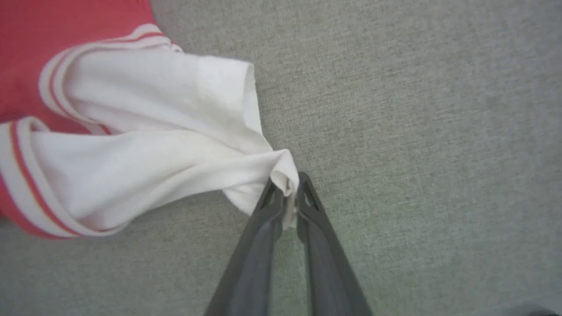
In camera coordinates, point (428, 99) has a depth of 107 millimeters.
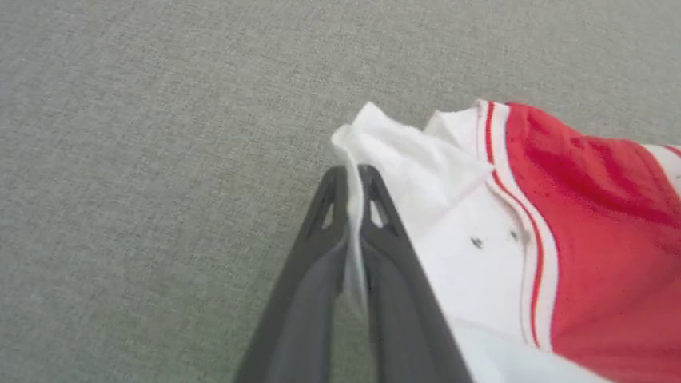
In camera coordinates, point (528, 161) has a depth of 184 millimeters.
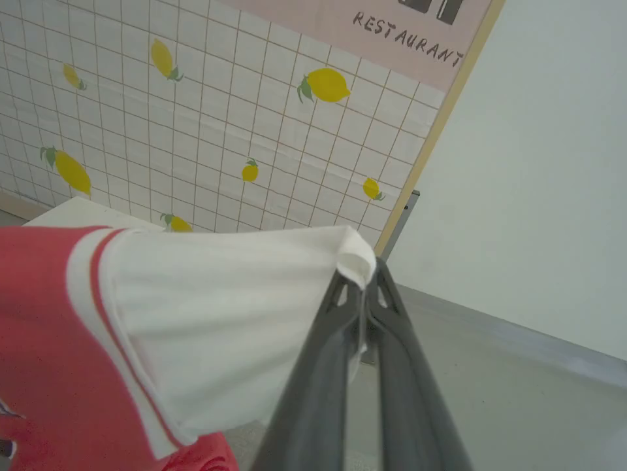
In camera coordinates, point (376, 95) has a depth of 522 millimeters.
